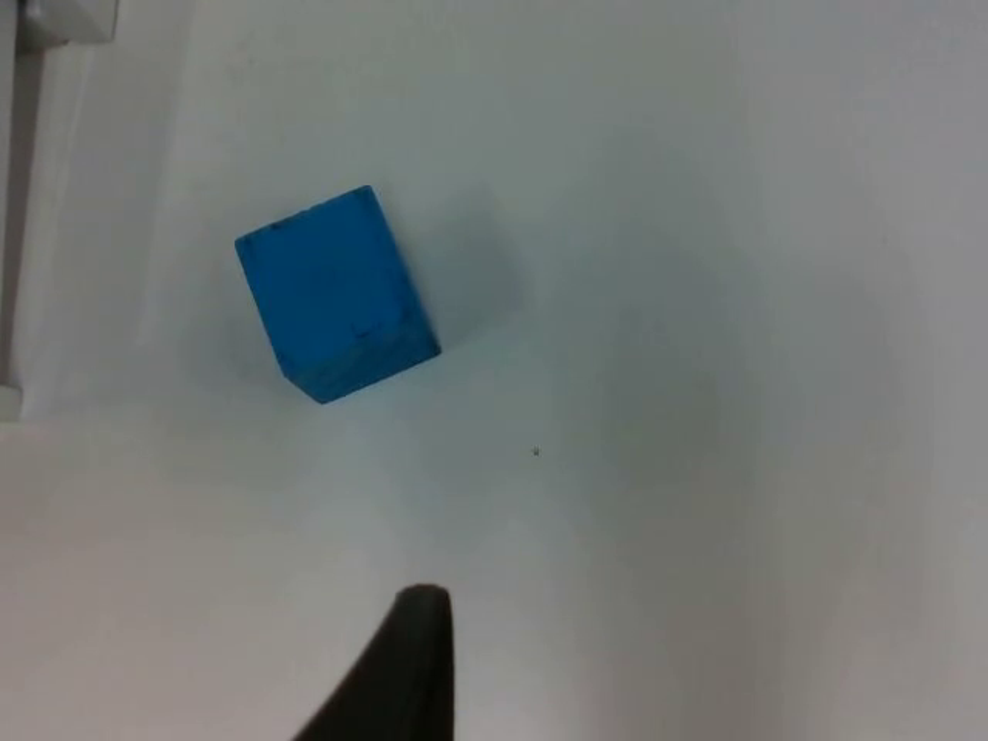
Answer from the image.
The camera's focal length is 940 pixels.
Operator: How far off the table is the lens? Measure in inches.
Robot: It's 13.0 inches up.
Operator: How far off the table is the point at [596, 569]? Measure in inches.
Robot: Its height is 0.0 inches.
